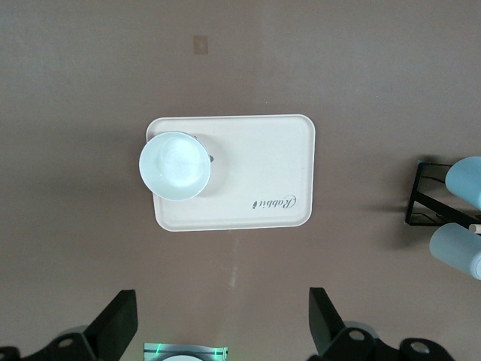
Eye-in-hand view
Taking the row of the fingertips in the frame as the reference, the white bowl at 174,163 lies above it.
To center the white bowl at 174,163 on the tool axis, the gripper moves 114 millimeters left and 66 millimeters up.
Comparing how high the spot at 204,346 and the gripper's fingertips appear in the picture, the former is lower.
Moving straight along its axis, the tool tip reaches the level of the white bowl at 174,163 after 373 millimeters.
